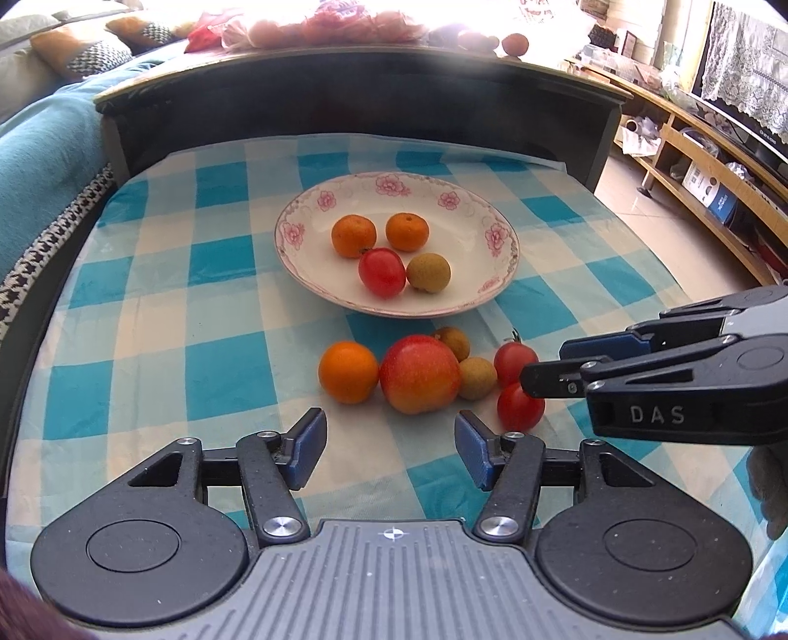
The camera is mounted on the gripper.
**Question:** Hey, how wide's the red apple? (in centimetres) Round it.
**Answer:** 4cm

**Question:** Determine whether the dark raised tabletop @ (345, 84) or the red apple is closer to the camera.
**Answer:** The nearer one is the red apple.

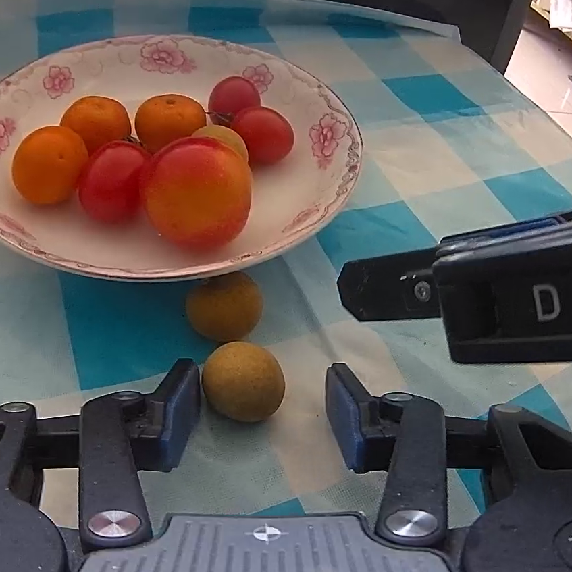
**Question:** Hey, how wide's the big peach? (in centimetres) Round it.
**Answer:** 4cm

